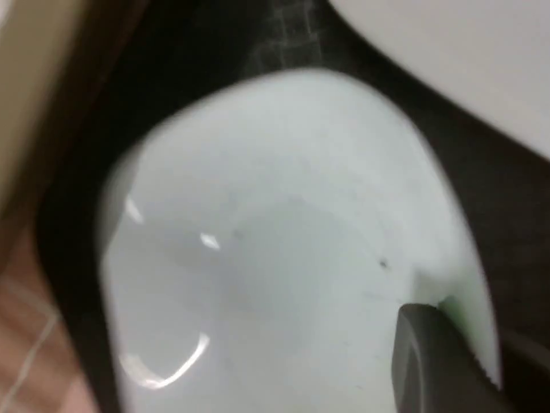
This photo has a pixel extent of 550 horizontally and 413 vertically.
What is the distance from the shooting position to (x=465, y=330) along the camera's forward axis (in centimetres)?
10.5

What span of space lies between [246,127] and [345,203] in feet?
0.126

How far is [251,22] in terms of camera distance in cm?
17.4

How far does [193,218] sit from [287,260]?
0.034 meters

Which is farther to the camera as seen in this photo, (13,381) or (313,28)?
(13,381)

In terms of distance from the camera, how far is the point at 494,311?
0.181 meters

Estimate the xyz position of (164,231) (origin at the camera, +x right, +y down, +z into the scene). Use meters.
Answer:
(-0.037, 0.008, 0.173)

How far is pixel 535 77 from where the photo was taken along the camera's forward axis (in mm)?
162

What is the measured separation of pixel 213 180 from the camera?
16.6 centimetres

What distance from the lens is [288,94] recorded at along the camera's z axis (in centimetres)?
15.1

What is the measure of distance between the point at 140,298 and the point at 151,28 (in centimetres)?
9.2

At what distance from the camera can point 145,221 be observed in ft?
0.563

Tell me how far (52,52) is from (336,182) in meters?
0.089

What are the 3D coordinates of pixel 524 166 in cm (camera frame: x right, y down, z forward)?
(8.1, -1.3, 17.3)

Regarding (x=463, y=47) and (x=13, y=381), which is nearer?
(x=463, y=47)

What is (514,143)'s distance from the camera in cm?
17.2

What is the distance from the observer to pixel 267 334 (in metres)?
0.174

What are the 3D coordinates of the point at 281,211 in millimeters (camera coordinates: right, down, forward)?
(2, 2, 169)

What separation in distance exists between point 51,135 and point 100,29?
36 mm

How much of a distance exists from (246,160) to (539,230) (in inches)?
3.91
